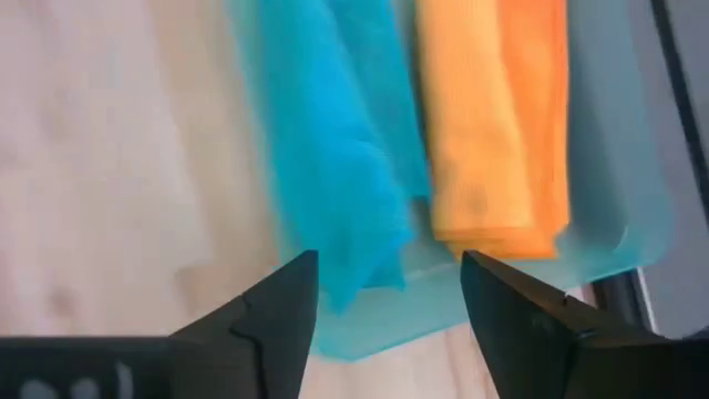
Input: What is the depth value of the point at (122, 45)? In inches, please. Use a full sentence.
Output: Looking through the camera, the point at (122, 45) is about 7.2 inches away.
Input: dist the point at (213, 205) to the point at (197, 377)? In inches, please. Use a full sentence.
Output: Measured in 3D, the distance from the point at (213, 205) to the point at (197, 377) is 6.3 inches.
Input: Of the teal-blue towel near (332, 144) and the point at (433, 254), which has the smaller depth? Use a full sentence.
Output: In this photo, of the teal-blue towel near (332, 144) and the point at (433, 254), the one closer to the camera is the teal-blue towel near (332, 144).
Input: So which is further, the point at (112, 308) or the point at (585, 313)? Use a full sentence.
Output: Between the point at (112, 308) and the point at (585, 313), the one lying at greater depth is the point at (112, 308).
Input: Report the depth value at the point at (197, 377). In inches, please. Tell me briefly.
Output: The depth of the point at (197, 377) is 1.6 inches.
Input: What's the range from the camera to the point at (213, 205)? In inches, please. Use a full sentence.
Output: The point at (213, 205) appears at a camera distance of 7.4 inches.
